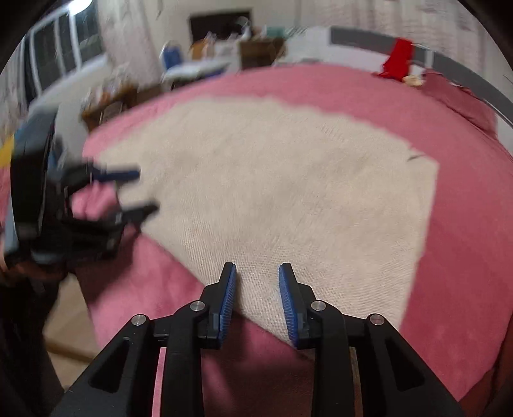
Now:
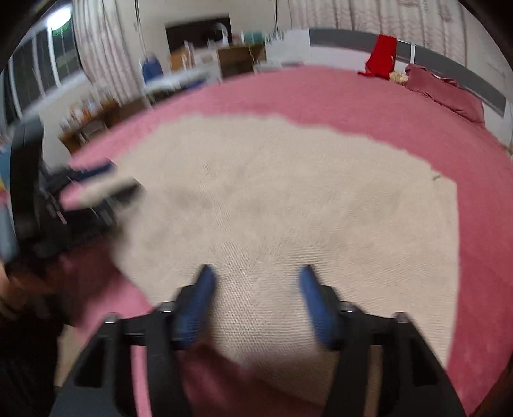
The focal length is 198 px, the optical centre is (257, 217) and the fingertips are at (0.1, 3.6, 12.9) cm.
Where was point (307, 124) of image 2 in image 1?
[308, 108]
